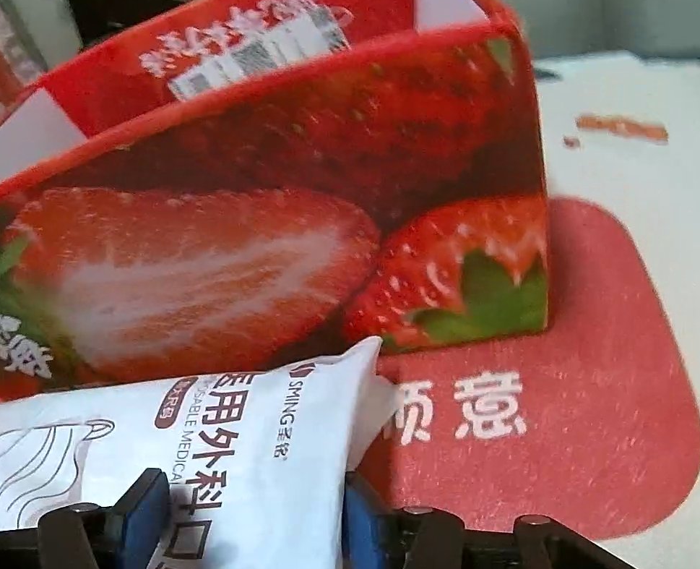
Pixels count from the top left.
Tell me if the surface at (236,510) is farther away than the surface at (267,309). Answer yes or no.
no

Depth to the surface at (659,507), please. Give it in millimetres. Roughly is fine. Number only.
152

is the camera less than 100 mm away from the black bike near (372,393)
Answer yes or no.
no black bike in this image

